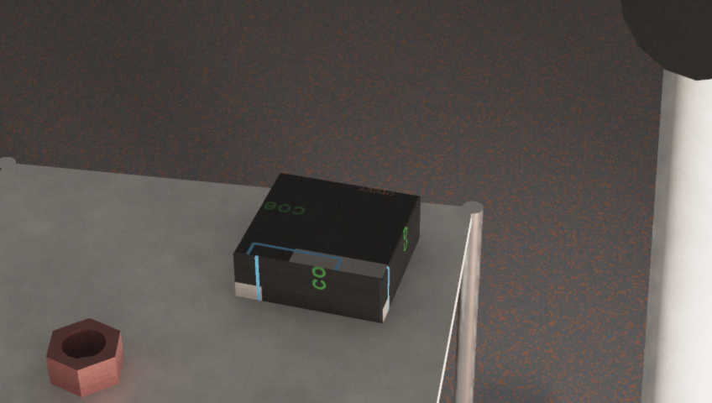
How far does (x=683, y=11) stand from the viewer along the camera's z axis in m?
0.785

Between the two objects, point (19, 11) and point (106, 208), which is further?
point (19, 11)

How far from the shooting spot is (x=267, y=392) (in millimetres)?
714

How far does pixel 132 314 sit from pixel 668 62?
1.008 feet

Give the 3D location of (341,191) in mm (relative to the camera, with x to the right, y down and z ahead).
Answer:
(-8, -5, 795)

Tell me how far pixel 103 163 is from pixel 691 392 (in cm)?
119.1

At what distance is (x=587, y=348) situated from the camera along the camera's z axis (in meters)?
1.690

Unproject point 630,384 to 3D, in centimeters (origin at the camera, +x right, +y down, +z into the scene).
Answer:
(29.4, 19.5, 164.3)

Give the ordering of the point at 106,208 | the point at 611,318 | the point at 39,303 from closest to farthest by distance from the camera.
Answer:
the point at 39,303, the point at 106,208, the point at 611,318

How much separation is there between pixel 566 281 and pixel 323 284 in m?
1.068

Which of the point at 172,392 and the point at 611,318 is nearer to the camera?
the point at 172,392

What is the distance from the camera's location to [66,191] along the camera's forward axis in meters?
0.845

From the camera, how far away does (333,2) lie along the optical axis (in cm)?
232.9

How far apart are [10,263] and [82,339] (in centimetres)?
8.8

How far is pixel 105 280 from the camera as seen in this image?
2.566 feet

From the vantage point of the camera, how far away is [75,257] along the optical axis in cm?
79.7

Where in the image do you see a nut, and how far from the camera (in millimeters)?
(86, 368), 704 millimeters

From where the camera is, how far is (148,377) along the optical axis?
2.372 ft
